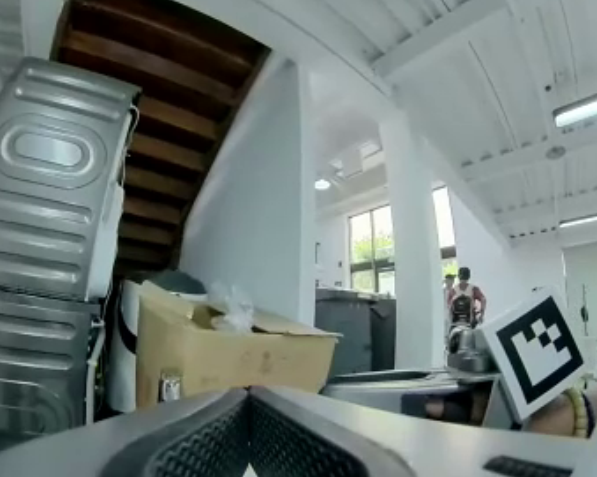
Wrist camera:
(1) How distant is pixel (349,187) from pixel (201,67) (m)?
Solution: 3.41 meters
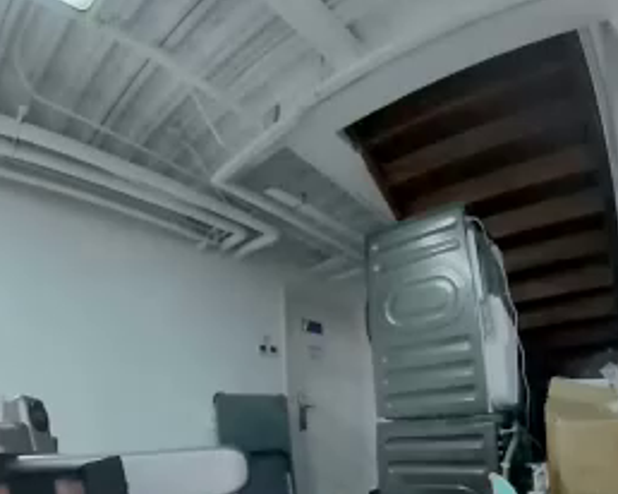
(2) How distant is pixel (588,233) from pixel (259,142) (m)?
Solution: 1.97 meters
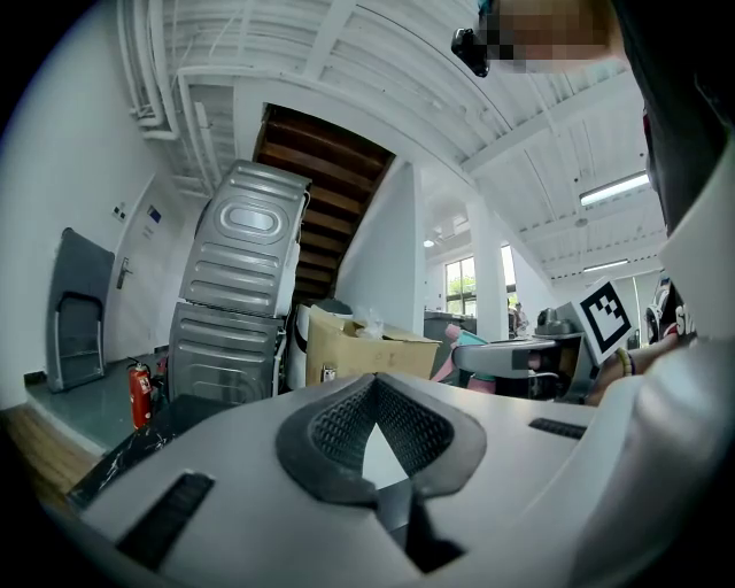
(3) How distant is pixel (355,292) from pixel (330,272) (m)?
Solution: 0.64 meters
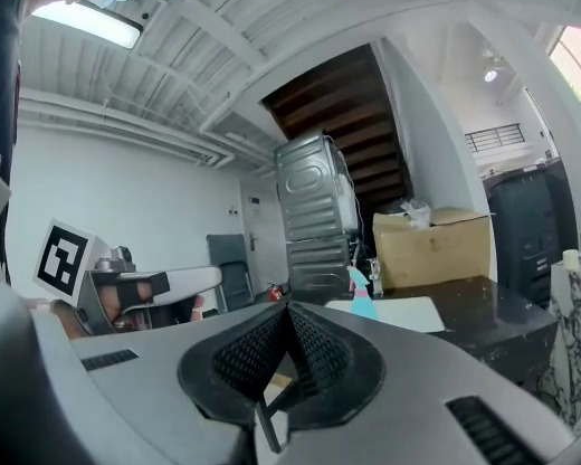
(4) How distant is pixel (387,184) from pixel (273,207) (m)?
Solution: 2.16 meters
